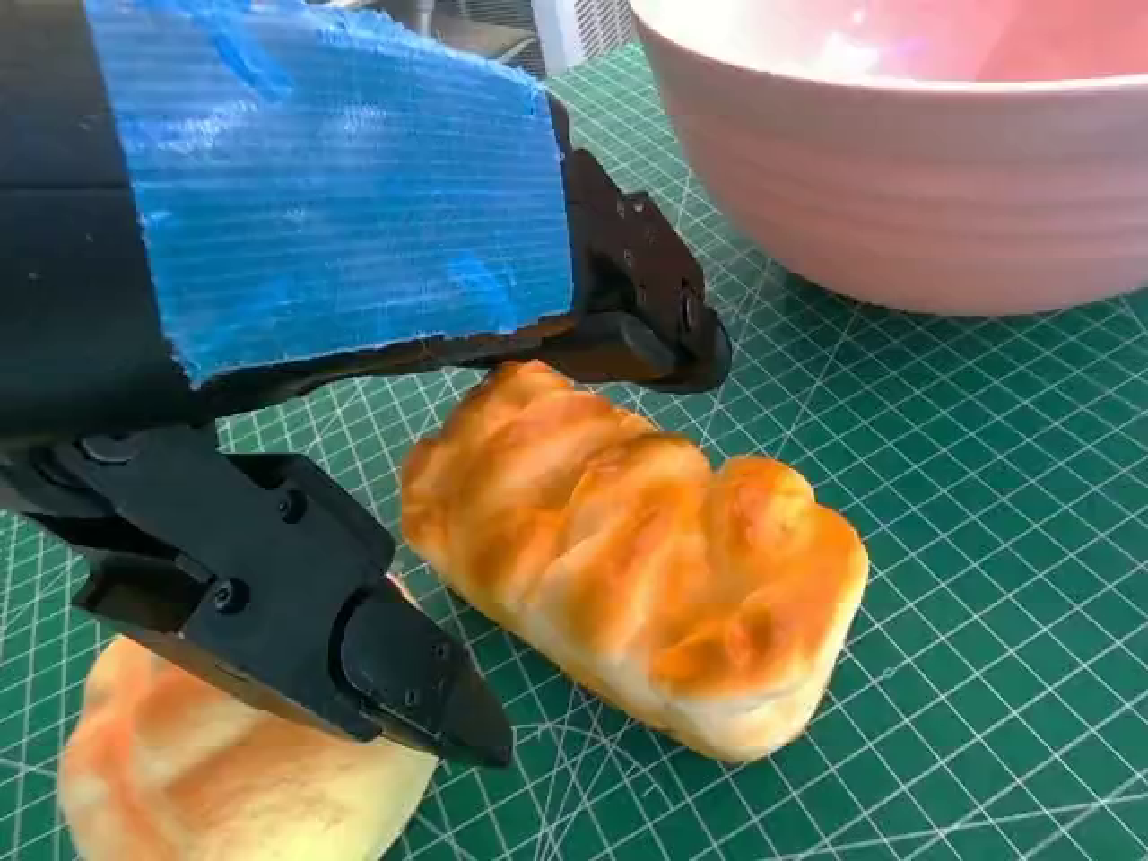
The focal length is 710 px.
The bowl at [935, 156] won't move. To reach it, does the bread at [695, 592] go up or down in the image?
up
To bring the bowl at [935, 156] to the bread, is the motion to the right or to the left in the image?
left
Compared with 10 centimeters, is the bread narrower?
Yes.
